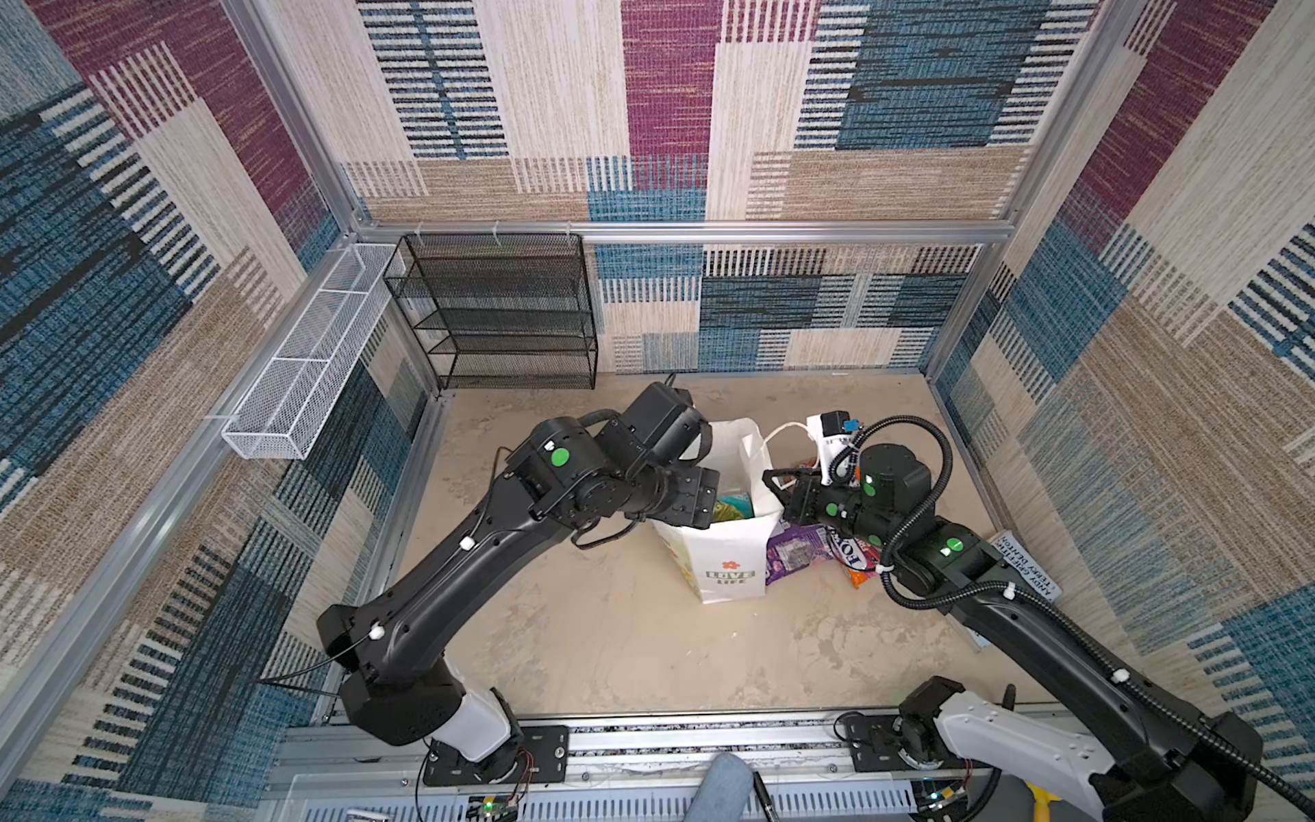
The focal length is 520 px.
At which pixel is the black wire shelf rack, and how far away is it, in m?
(503, 310), 1.135 m
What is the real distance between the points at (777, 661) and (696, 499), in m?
0.442
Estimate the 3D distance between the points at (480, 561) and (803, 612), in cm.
65.8
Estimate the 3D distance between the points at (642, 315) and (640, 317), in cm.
0.6
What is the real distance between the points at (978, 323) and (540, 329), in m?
0.954
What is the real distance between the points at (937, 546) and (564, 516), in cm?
38.7
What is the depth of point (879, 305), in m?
1.156
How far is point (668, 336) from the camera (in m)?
1.198
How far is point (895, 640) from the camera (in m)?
0.853
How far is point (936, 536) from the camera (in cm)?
54.8
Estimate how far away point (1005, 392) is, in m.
1.028
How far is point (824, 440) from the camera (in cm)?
66.2
